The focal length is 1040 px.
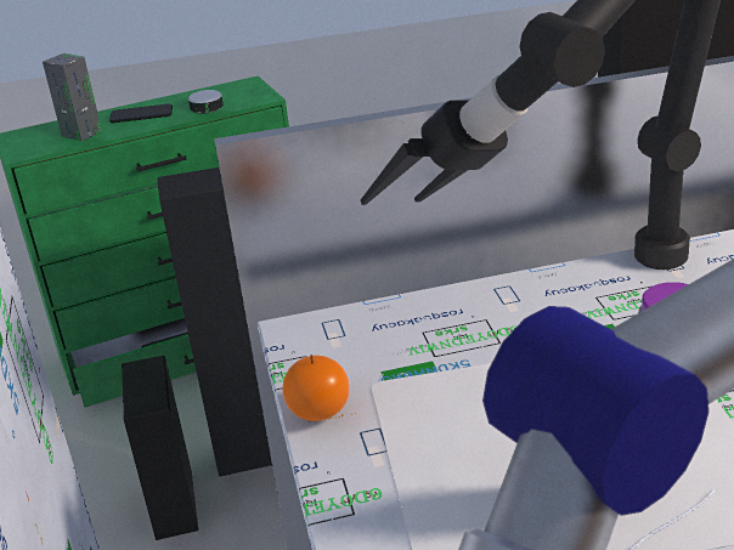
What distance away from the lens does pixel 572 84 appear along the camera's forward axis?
2.922ft

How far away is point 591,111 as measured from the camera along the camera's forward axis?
132.5 cm

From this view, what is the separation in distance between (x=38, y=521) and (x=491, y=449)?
46.3 cm

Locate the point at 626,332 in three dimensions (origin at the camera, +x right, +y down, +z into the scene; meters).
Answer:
(0.116, 0.025, 0.458)

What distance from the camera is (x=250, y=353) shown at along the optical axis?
2319 mm

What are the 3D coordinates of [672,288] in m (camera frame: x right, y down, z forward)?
(0.323, 0.014, 1.081)

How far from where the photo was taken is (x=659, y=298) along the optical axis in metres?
1.067

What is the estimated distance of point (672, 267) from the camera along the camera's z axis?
1294 mm

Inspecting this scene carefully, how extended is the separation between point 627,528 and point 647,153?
51.1 centimetres

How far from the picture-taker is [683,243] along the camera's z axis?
4.220ft

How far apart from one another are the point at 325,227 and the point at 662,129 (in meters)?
0.433

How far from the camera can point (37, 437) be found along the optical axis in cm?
113.6

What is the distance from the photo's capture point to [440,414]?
3.573 ft

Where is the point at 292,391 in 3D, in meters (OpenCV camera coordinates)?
(-0.077, 0.120, 1.070)

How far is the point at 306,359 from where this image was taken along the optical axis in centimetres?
108.8

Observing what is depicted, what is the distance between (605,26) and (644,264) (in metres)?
0.463

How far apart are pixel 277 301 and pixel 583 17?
0.611 meters
